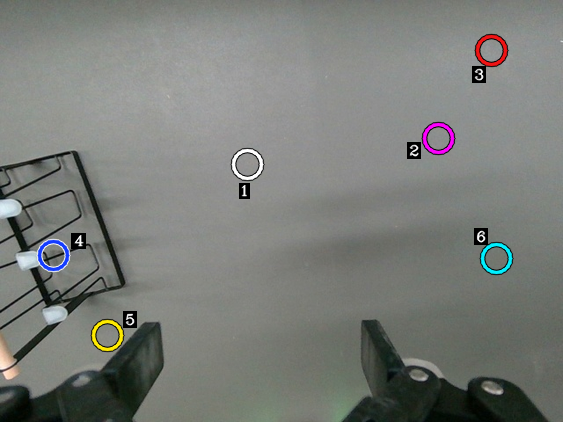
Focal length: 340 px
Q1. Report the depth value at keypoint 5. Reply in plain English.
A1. 22.9 in or so.

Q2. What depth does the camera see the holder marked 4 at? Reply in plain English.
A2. That's 21.4 in.

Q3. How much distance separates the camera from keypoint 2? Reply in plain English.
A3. Roughly 20.5 in.

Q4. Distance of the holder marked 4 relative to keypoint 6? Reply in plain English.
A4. Approximately 28.8 in.

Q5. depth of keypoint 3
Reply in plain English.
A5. About 19.4 in.

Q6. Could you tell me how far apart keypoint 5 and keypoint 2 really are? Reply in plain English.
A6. approx 24.9 in

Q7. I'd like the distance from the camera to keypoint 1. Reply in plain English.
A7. Its depth is about 20.5 in.

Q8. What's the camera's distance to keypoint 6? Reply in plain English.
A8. It's roughly 22.6 in from the lens.

